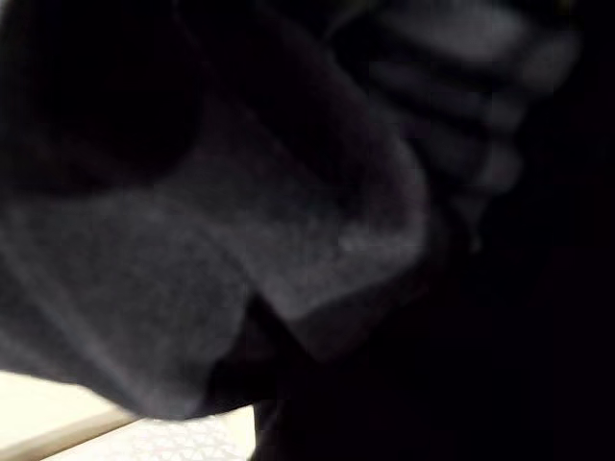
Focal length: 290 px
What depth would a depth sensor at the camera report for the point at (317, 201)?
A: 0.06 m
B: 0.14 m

A

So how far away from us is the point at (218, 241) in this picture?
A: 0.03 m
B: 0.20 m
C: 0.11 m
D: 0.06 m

D

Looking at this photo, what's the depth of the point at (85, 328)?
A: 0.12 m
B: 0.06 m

B

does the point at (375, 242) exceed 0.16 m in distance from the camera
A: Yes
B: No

B

